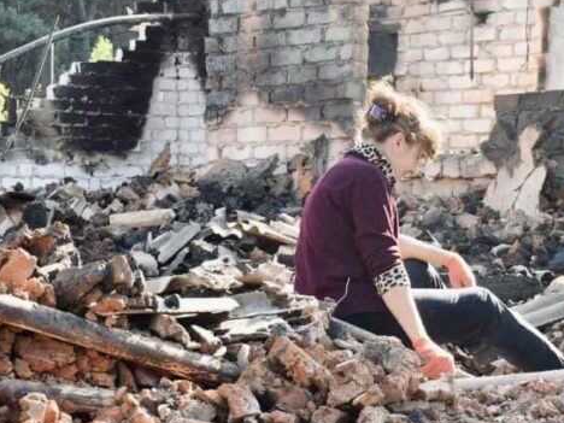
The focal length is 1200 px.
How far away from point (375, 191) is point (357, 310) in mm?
496

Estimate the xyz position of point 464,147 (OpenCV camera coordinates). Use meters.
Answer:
(1.92, -0.67, 12.69)

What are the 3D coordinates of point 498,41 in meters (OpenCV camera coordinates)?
(2.27, -1.78, 12.68)

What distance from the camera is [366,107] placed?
15.4 feet

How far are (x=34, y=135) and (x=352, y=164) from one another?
9275 mm

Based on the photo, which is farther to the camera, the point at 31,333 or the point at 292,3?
the point at 292,3

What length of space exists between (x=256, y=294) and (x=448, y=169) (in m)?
6.22

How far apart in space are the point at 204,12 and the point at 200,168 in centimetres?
177

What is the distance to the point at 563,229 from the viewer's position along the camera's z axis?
944 cm

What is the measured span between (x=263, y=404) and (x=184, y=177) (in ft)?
27.6

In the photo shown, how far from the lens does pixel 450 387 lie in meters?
4.21

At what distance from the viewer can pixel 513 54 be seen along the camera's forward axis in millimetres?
12595

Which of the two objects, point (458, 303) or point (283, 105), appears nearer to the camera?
point (458, 303)

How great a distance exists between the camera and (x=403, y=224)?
1028cm

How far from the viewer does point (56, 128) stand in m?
13.3

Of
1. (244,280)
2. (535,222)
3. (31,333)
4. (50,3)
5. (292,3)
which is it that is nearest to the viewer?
(31,333)

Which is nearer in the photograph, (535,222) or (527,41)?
(535,222)

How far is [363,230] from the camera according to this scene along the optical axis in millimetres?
4436

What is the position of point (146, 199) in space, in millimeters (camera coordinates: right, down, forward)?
(-1317, -116, 11670)

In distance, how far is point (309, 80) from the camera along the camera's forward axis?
12101 mm

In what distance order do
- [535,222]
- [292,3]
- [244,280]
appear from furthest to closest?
[292,3] → [535,222] → [244,280]

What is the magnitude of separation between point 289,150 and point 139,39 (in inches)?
103

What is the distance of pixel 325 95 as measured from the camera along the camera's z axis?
39.3ft
